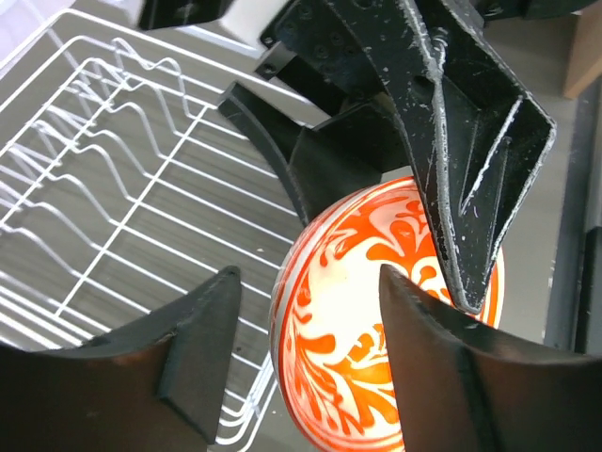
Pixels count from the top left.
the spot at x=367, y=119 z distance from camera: 7 in.
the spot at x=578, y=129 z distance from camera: 18 in.
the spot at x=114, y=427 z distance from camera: 2 in.
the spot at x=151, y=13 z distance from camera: 6 in.
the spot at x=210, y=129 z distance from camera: 17 in.
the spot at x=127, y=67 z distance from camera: 18 in.
